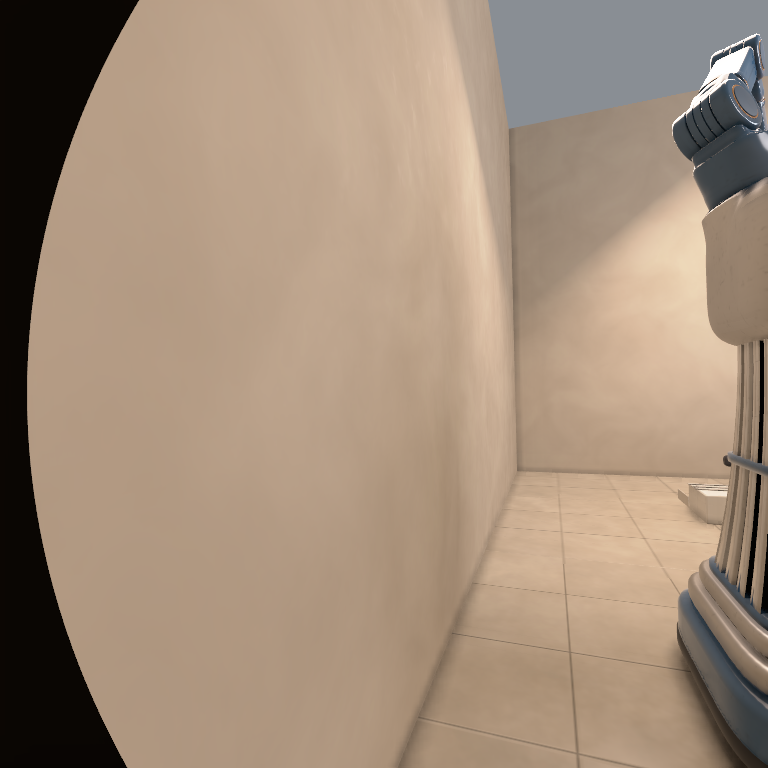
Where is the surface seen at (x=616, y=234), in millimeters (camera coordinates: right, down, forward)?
(1641, -1055, 3256)

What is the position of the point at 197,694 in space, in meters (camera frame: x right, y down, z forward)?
(-0.138, 0.230, 0.342)

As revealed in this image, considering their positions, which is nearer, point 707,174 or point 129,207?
point 129,207

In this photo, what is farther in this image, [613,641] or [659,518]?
[659,518]

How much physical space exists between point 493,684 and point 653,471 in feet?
8.957

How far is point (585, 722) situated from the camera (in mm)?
853

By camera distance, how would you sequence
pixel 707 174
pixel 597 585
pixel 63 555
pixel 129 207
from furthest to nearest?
pixel 597 585, pixel 707 174, pixel 129 207, pixel 63 555

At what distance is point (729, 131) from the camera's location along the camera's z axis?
34.32 inches

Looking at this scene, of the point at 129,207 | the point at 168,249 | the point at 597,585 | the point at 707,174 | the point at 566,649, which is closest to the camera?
the point at 129,207

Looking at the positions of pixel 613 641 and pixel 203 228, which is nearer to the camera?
pixel 203 228

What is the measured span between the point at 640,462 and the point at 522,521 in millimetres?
1539

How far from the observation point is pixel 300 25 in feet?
1.682

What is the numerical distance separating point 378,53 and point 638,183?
3152 mm

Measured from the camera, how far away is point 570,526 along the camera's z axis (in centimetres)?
206.0

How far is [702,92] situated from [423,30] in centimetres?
61.3

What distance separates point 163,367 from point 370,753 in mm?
643

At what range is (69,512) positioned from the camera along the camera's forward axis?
25.5cm

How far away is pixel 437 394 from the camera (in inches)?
42.95

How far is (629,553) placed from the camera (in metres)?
1.713

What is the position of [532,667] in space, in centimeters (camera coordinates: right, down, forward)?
(33.0, 63.0, 102.5)

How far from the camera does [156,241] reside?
316mm

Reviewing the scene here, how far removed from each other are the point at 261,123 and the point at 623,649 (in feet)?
4.214

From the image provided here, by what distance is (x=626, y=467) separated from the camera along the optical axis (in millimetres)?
3222
